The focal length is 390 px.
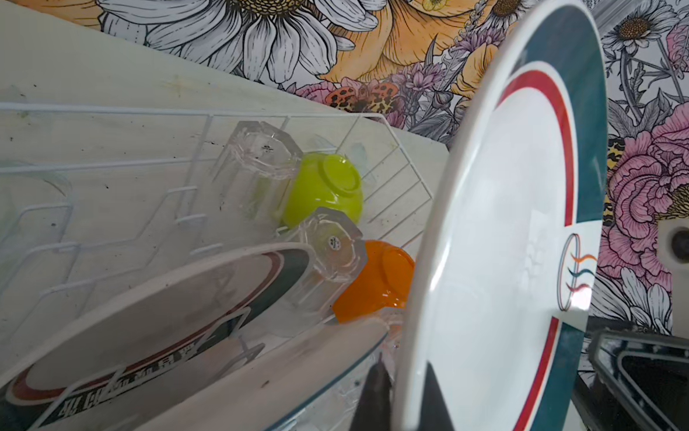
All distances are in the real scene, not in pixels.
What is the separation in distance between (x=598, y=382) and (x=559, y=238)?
0.10m

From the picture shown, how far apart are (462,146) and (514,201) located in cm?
9.4

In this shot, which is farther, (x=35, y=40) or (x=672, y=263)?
(x=35, y=40)

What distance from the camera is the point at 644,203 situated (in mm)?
628

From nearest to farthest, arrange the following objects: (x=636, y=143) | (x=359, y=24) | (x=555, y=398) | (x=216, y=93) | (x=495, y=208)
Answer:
1. (x=495, y=208)
2. (x=555, y=398)
3. (x=216, y=93)
4. (x=359, y=24)
5. (x=636, y=143)

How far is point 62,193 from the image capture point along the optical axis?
14.24 inches

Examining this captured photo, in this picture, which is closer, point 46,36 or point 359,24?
point 46,36

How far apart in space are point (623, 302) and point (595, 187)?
60.0 cm

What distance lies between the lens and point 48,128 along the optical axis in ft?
1.25

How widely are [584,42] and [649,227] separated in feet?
2.16

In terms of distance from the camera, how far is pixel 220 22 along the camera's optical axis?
1.679ft

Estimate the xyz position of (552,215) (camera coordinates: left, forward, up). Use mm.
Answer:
(-107, 191, 0)

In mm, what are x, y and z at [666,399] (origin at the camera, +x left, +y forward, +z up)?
(-172, 199, -91)

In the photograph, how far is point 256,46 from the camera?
554 mm

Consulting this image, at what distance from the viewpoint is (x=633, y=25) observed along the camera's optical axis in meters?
0.64

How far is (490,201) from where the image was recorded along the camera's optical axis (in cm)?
14.5

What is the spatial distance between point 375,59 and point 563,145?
50.7cm

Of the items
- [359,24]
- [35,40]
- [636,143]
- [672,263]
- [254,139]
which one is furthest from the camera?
[636,143]

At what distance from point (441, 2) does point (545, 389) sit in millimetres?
541

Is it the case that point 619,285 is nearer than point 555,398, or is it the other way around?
point 555,398

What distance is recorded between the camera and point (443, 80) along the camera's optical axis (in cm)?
72.3

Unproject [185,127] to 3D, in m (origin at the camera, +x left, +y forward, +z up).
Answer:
(0.175, 0.467, 0.096)

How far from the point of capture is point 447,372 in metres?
0.14
